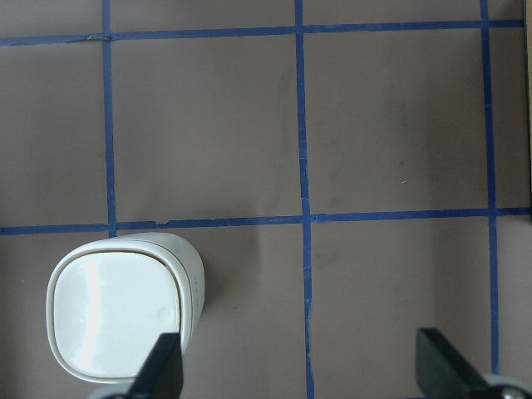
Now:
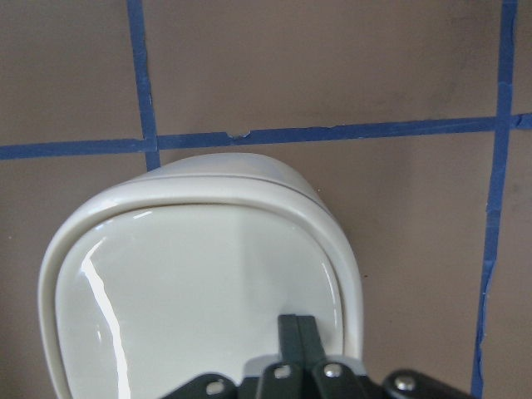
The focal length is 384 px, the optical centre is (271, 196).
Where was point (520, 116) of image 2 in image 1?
[315, 216]
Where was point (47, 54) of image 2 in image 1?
[60, 178]
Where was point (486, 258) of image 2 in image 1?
[306, 297]
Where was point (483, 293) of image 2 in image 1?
[306, 319]
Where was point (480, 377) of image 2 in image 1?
[311, 378]
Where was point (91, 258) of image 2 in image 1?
[72, 274]
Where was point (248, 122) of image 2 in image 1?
[167, 216]
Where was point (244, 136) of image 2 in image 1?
[164, 224]
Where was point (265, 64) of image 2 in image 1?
[177, 186]
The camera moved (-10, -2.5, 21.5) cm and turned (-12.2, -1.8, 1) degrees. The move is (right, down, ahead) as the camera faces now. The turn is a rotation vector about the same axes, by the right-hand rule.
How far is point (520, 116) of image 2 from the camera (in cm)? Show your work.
In image 1: (315, 216)
Lens distortion: small
With the camera's turn undone = (315, 216) rotated by (12.2, 1.8, -1) degrees = (328, 133)
Shift in x = 328 − 520 = -192 px
Pixels from centre = 328 − 271 = 57 px
Depth = (focal length × move right − pixels from centre × move ahead) ÷ shift = (384 × (-10) − 57 × 21.5) ÷ (-192) = (-3840 − 1225.5) ÷ (-192) = -5065.5 ÷ (-192) = 26.4 cm
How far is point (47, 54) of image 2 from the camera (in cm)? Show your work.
In image 1: (60, 178)
Lens distortion: small
With the camera's turn undone = (60, 178) rotated by (12.2, 1.8, -1) degrees = (68, 99)
Shift in y = 99 − 54 = 45 px
Pixels from centre = 99 − 196 = -97 px
Depth = (focal length × move down − pixels from centre × move ahead) ÷ shift = (384 × (-2.5) − (-97) × 21.5) ÷ 45 = (-960 − (-2085.5)) ÷ 45 = 1125.5 ÷ 45 = 25.0 cm
